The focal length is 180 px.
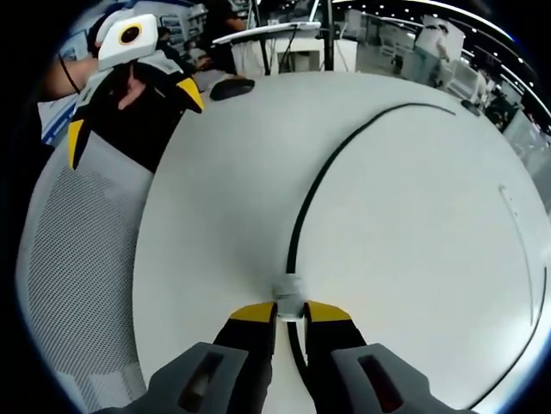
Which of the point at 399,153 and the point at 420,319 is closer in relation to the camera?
the point at 420,319

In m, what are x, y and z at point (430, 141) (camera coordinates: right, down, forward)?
(0.238, -0.119, 0.206)

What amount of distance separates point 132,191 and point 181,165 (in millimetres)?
91

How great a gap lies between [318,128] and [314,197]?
0.115 metres

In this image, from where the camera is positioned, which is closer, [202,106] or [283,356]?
[283,356]

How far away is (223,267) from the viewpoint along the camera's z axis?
14.0cm

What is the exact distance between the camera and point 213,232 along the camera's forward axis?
0.517 feet

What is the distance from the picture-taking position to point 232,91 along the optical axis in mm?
300

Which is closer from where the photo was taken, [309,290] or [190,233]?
[309,290]

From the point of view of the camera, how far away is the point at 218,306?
12.4 cm

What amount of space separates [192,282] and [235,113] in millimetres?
268

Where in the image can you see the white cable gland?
(288, 292)

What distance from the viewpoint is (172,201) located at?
0.600 ft

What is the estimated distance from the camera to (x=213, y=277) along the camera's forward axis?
13.6 centimetres

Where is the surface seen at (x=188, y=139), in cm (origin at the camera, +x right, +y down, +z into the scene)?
(-15.6, -12.2, 24.8)

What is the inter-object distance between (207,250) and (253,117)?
21.1 centimetres

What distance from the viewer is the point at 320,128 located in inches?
8.80

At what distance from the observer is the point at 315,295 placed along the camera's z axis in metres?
0.123
